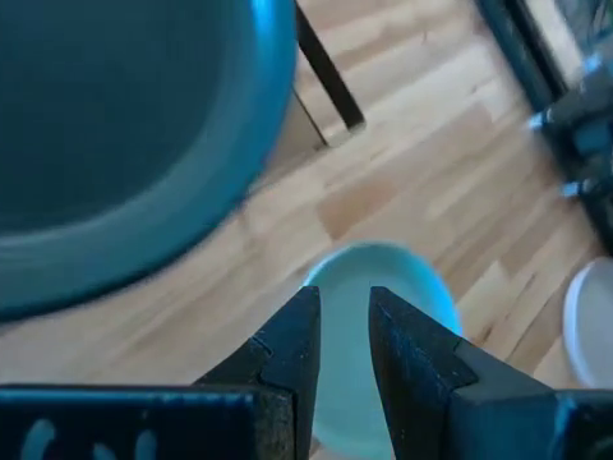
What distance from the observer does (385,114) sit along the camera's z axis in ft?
1.428

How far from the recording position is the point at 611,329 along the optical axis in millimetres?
557

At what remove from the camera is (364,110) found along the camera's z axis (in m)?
0.423

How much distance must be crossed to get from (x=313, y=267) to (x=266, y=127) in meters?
0.228

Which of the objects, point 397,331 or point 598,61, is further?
point 598,61

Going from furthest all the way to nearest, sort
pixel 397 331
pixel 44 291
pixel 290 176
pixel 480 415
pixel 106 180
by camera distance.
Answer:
1. pixel 290 176
2. pixel 106 180
3. pixel 44 291
4. pixel 397 331
5. pixel 480 415

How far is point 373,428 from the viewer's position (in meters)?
0.363

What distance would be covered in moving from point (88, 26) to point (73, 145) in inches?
1.69

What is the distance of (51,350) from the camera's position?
0.270 meters

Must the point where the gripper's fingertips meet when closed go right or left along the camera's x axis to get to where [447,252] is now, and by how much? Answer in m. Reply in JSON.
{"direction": "right", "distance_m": 0.140}

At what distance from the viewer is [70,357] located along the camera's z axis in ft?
0.899

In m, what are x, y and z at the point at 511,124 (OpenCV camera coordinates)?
(0.266, -0.136, 0.531)

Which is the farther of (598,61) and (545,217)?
(598,61)

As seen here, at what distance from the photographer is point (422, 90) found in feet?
1.530

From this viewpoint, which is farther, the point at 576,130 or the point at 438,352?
the point at 576,130

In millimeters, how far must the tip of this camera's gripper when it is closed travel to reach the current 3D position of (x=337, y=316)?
265

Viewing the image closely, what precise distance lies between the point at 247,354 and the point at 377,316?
35mm

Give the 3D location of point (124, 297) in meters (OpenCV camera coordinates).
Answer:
(-0.130, 0.048, 0.295)

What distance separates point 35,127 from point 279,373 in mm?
119

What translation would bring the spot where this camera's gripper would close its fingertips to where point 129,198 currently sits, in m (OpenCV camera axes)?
(-0.070, -0.030, 0.027)

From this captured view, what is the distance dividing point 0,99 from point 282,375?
12.9 centimetres

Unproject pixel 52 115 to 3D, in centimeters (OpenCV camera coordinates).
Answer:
(-8.1, -3.7, 13.3)

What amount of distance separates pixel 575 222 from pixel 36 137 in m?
0.626

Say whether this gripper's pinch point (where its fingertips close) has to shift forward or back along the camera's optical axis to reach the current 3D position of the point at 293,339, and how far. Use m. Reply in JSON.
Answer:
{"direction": "back", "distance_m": 0.036}

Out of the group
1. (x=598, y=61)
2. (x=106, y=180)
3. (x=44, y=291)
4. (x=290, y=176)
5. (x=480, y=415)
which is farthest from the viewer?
(x=598, y=61)

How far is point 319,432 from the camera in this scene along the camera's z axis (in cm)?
32.8

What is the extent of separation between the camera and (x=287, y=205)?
1.201ft
